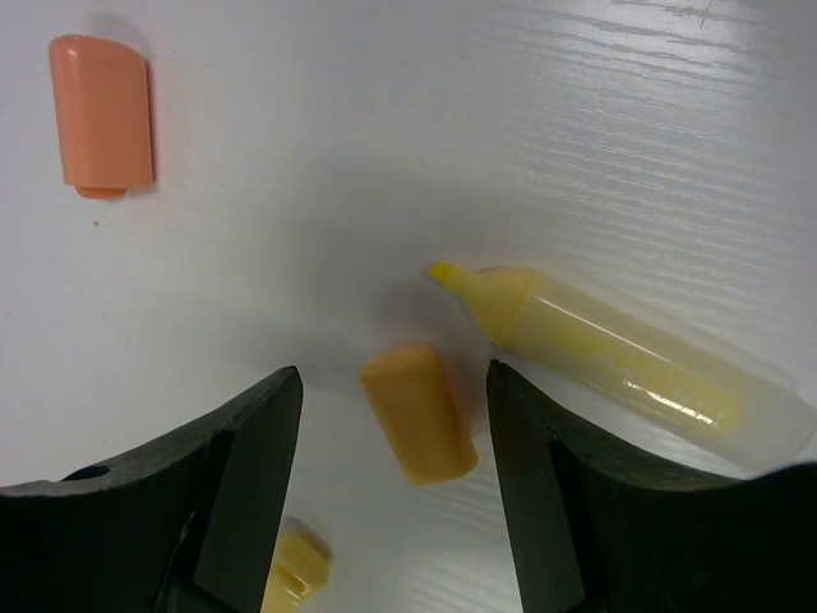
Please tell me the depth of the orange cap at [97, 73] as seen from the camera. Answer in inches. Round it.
5
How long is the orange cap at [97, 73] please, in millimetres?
45
